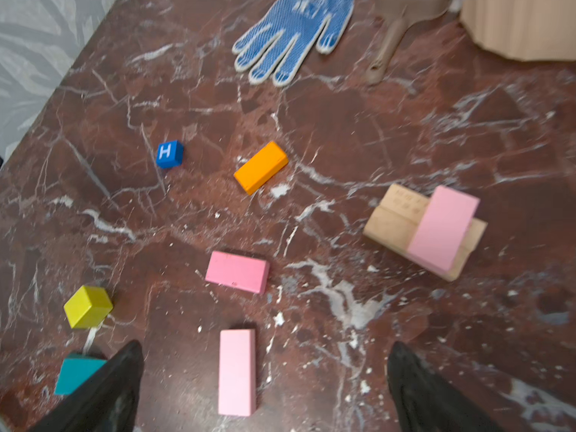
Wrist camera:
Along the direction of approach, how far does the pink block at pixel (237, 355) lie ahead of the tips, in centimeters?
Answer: 8.5 centimeters
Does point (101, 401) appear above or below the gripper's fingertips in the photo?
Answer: below
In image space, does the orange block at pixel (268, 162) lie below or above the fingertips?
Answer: above
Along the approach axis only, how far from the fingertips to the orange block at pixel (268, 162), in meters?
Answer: 0.216 meters
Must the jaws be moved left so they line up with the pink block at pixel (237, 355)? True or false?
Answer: true
